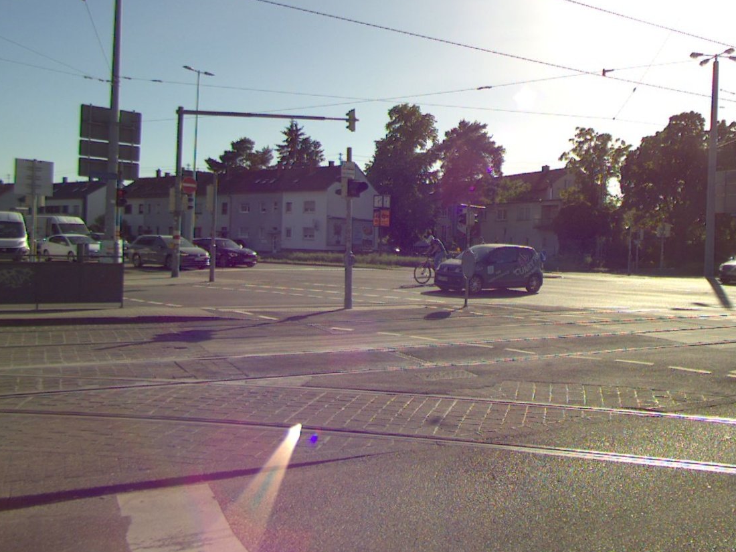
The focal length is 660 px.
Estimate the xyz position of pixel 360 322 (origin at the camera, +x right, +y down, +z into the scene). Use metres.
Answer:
(-0.12, 0.80, 12.19)

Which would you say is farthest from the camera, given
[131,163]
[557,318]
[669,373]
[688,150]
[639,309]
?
[688,150]

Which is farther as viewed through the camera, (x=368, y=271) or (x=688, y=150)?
(x=688, y=150)

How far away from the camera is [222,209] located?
266 ft

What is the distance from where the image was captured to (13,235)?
31629 mm

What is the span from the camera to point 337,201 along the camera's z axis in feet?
233

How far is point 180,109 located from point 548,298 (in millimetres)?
15264

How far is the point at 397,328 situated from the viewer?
37.7ft

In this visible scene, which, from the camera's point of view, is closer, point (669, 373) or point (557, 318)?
point (669, 373)

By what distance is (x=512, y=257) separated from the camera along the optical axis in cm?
2057

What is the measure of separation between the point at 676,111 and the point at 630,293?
143 feet

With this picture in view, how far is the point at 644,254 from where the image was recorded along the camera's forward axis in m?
60.8

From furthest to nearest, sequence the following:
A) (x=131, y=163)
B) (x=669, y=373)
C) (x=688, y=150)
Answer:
1. (x=688, y=150)
2. (x=131, y=163)
3. (x=669, y=373)

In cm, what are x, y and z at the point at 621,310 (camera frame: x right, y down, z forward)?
(596, 79, 1500)

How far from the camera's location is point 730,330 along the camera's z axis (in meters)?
11.7

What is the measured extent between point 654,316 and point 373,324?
6520 mm

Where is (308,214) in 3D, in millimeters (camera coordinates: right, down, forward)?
(-6166, -6336, 71059)

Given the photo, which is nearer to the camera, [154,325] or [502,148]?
[154,325]

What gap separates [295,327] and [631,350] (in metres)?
5.63

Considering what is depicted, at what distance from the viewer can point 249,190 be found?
7688 centimetres

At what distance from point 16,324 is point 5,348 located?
2326 mm

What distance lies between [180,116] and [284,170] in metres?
53.0

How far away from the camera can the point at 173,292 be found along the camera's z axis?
55.9 ft
